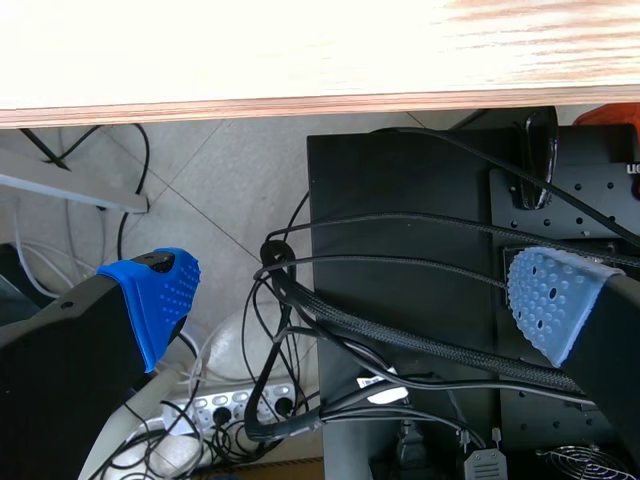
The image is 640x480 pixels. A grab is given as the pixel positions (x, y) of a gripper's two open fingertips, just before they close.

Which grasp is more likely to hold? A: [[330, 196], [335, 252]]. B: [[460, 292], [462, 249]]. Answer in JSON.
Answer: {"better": "B", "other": "misses"}

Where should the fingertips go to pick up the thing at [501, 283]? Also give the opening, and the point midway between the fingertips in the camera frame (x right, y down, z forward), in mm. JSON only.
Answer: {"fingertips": [[400, 229], [400, 289]], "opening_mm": 43, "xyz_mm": [56, 8, 284]}

